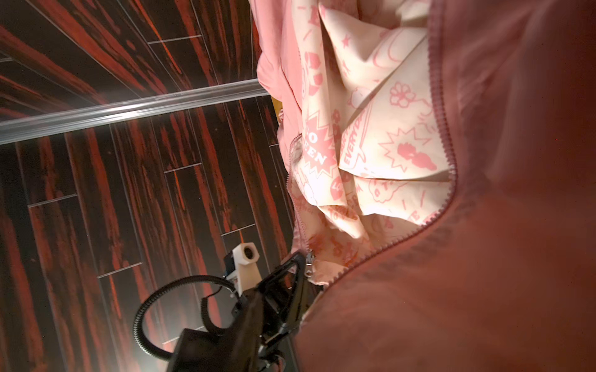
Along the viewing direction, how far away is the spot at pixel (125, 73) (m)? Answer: Its depth is about 0.498 m.
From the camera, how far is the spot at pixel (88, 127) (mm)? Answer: About 608 mm from the camera.
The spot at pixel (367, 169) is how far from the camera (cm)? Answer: Around 17.3 cm.
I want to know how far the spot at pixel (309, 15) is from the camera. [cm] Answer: That's 14.6 cm.
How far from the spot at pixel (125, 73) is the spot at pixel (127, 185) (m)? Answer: About 0.296 m.
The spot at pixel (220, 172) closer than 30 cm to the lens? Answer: no
